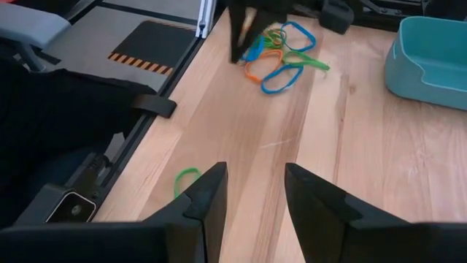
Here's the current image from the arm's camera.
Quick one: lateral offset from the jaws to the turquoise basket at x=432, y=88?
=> 22.7cm to the right to line up with the turquoise basket.
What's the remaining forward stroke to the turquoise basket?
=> That'd be 18.8cm.
